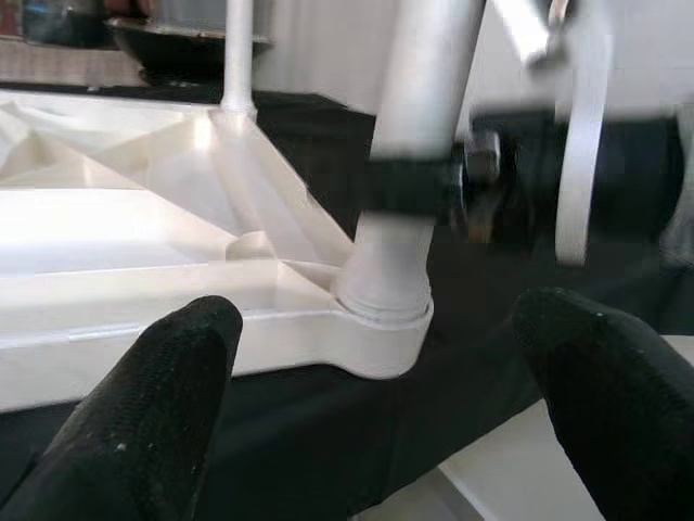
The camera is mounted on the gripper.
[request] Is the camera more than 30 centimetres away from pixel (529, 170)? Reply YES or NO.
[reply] NO
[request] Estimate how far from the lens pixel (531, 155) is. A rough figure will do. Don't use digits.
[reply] sixteen centimetres
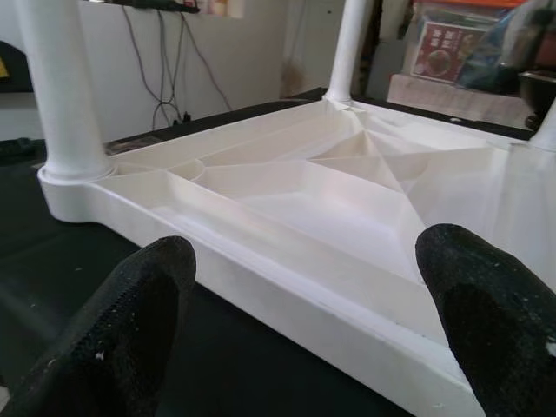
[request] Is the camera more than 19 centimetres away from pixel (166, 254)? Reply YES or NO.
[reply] NO
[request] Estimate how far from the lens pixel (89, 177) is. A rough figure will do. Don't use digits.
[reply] twenty-five centimetres
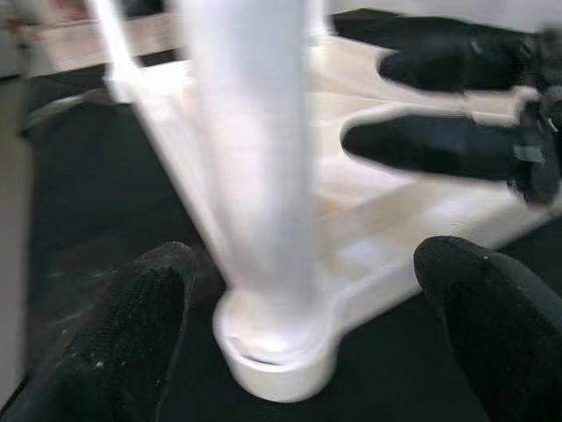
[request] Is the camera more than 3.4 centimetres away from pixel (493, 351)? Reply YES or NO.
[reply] YES
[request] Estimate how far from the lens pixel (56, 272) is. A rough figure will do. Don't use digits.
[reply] twenty-five centimetres
